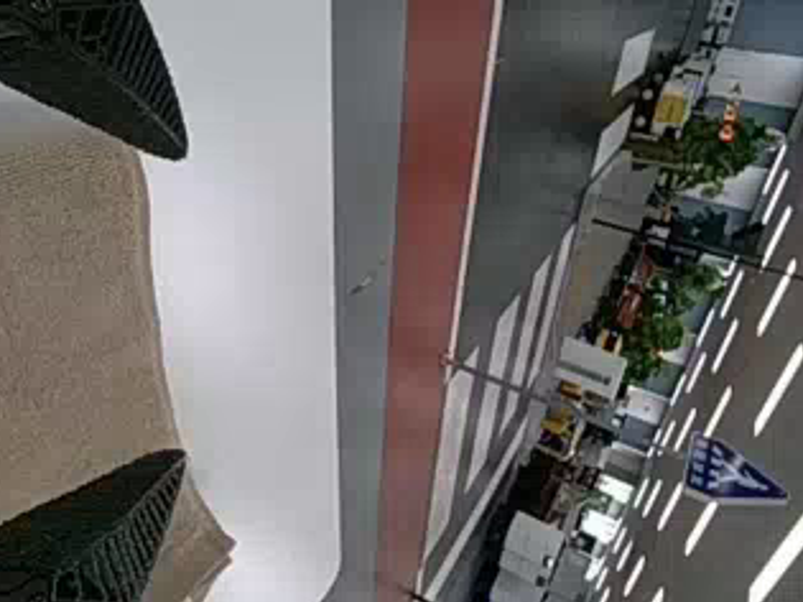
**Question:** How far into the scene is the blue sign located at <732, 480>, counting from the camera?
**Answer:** Around 2.87 m.

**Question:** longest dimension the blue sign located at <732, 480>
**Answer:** Looks like 0.49 m.

